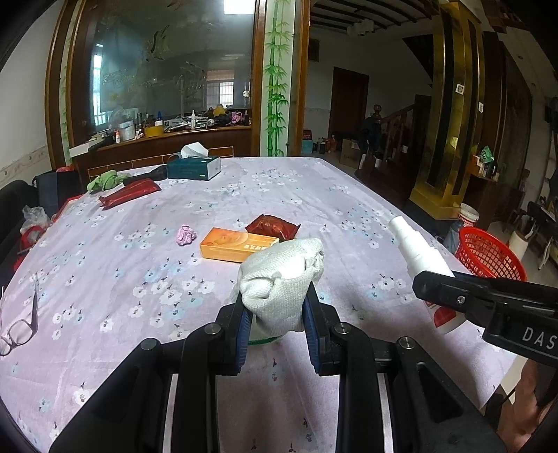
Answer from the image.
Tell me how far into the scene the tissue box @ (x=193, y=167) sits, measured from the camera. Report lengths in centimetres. 54
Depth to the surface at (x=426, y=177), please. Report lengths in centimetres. 174
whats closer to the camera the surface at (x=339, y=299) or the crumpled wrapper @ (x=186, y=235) surface at (x=339, y=299)
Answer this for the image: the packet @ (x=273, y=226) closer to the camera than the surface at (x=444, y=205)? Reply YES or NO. YES
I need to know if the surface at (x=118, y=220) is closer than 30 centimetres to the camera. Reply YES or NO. NO
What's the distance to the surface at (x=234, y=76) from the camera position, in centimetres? 99
